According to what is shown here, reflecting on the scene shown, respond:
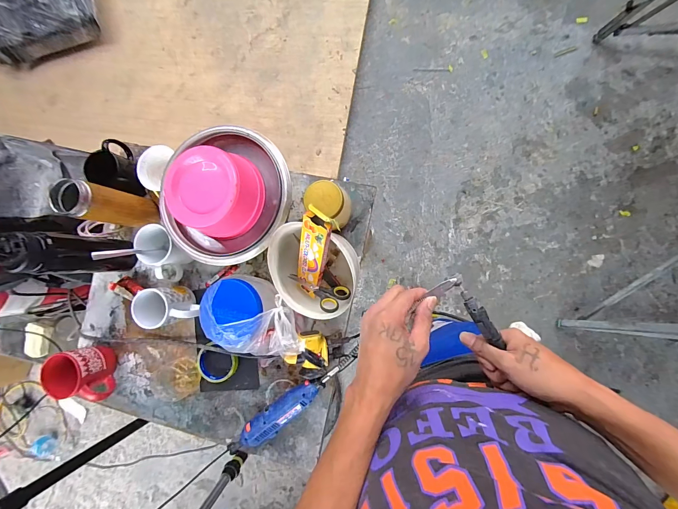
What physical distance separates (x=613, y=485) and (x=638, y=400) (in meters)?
1.395

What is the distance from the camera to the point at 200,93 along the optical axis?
153.7cm

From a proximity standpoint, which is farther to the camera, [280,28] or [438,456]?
[280,28]

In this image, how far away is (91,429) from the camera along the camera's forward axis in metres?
1.622

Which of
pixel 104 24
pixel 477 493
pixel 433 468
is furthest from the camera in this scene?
pixel 104 24

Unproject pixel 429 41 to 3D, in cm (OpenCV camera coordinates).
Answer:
(41.3, -97.3, 142.3)

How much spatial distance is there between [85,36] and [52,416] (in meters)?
2.007

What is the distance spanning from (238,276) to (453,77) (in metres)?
1.357

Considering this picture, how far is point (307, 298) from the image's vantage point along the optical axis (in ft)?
2.029

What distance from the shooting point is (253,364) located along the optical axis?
67.7 cm

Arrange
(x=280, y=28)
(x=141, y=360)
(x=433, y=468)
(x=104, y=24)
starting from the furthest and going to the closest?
(x=104, y=24), (x=280, y=28), (x=141, y=360), (x=433, y=468)

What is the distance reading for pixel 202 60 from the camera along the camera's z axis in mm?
1553

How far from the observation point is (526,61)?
4.428ft

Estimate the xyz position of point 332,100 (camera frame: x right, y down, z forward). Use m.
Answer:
(-0.032, -0.701, 1.412)

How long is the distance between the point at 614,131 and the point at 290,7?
1528 mm

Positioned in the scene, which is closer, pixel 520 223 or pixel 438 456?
pixel 438 456

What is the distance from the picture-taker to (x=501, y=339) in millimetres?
385

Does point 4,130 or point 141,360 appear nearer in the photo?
point 141,360

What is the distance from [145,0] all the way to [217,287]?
1914 millimetres

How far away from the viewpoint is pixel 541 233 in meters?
1.293

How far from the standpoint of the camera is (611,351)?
122.4 cm

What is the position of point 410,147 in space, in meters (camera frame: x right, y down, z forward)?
(0.320, -0.484, 1.400)

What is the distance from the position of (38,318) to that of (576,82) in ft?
8.528
